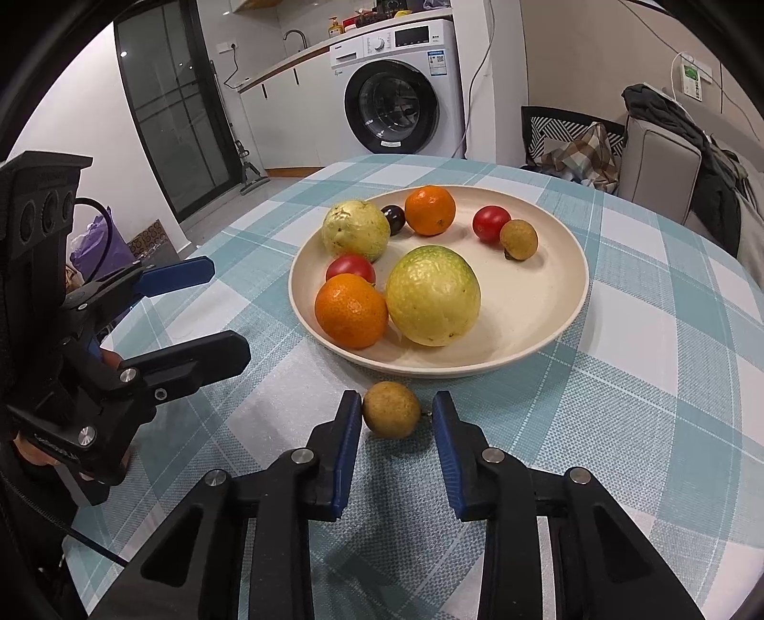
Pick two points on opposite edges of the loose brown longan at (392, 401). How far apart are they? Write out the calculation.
Physical size ≈ 2.5 cm
Endpoints: (392, 381), (392, 439)
Size in pixels = 439 - 381 = 58 px
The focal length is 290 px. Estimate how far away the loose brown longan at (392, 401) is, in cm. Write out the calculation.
Depth = focal length × physical size / size in pixels = 290 × 2.5 / 58 = 12.5 cm
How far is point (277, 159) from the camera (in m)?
1.81
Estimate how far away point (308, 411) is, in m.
0.15
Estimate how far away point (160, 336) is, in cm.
21.6
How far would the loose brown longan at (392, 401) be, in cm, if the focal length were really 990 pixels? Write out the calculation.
Depth = focal length × physical size / size in pixels = 990 × 2.5 / 58 = 42.7 cm
